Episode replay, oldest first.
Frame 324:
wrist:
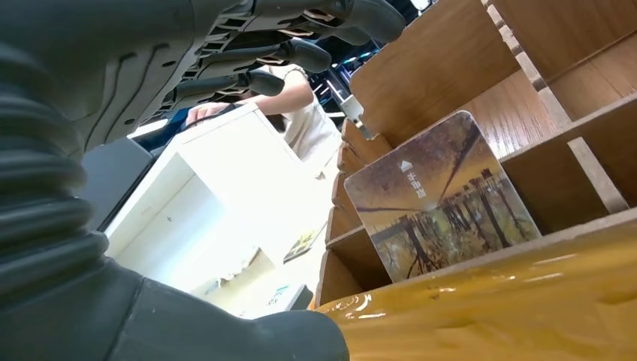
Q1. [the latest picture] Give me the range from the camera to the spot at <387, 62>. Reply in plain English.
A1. Looks like 19.7 centimeters.

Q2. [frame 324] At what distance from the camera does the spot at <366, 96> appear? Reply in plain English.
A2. Estimated at 21.0 centimeters.

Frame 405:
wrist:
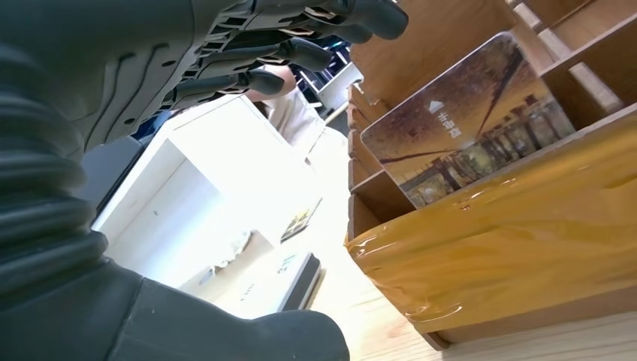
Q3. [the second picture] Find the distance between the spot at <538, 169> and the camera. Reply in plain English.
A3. Somewhere near 9.4 centimeters.

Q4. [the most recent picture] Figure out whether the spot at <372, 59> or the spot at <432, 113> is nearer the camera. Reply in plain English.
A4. the spot at <432, 113>

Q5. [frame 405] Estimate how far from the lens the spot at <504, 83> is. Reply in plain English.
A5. 9.5 centimeters, roughly.

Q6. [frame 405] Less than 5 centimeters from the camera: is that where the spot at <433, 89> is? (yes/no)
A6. no

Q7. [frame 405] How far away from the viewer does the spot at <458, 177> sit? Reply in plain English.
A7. Depth: 11.4 centimeters.

